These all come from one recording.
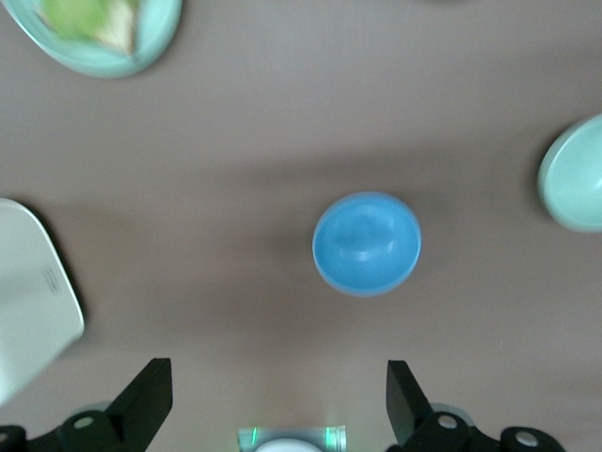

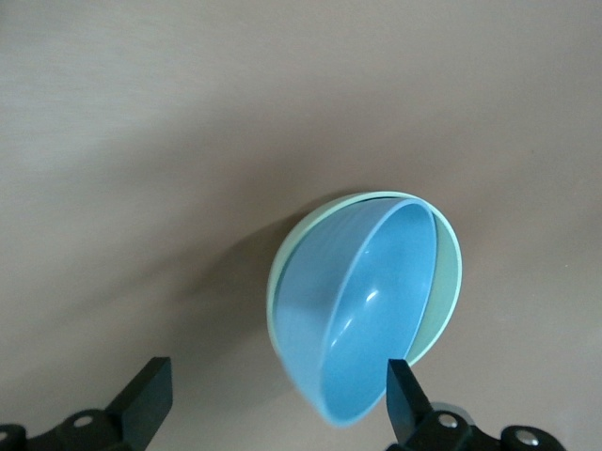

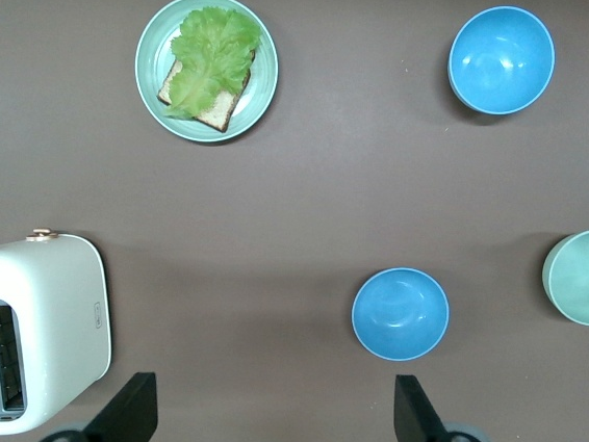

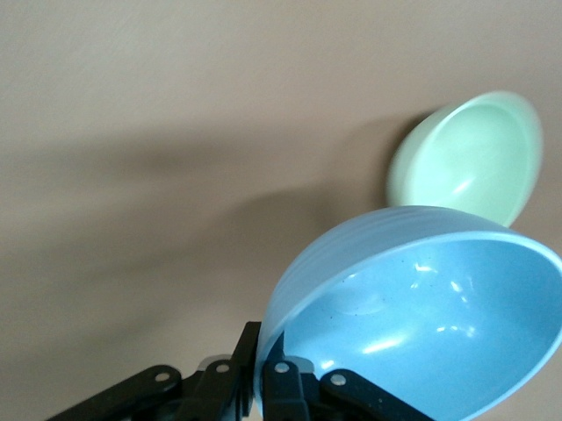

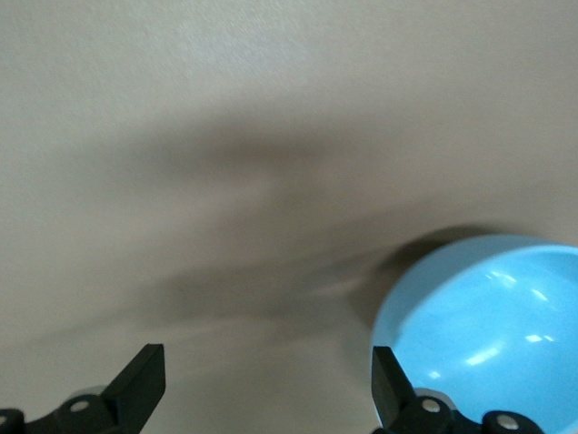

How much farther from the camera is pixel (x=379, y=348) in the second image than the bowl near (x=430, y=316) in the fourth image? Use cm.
9.4

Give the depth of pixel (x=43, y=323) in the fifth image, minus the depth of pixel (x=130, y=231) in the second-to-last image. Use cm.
-5.2

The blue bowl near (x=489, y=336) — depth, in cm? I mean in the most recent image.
20.9

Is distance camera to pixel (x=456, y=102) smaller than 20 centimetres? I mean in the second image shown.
Nope.

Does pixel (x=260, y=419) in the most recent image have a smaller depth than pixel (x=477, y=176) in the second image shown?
Yep.

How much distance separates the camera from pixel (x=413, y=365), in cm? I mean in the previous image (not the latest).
17.1

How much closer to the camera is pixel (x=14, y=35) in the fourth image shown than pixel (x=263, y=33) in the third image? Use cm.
37.8

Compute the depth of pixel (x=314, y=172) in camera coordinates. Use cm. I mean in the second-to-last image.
28.4

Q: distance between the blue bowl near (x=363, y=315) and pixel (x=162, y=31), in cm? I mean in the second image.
22.6

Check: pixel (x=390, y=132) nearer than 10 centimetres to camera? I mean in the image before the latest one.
Nope.

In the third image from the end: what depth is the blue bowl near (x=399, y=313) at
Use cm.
59.5

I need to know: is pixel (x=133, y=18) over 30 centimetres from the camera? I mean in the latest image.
Nope.

